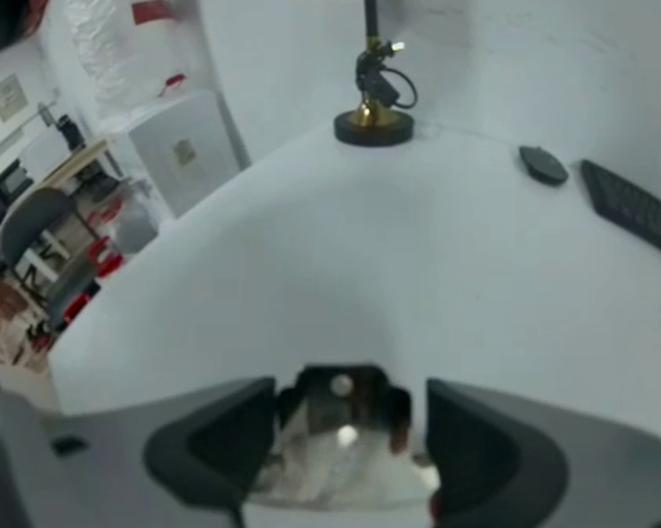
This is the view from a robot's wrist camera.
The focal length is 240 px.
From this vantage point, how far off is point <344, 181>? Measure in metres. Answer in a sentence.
The camera is separated from point <344, 181> by 0.272 metres.
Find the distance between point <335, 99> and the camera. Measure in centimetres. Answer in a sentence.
From the lens, point <335, 99> is about 43.8 centimetres away.
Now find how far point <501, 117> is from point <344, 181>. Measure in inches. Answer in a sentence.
Point <344, 181> and point <501, 117> sit about 11.7 inches from each other.
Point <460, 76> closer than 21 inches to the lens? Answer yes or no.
yes
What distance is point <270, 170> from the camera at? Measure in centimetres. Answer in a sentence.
Looking through the camera, point <270, 170> is about 30.8 centimetres away.
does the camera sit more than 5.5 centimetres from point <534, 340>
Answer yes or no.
yes
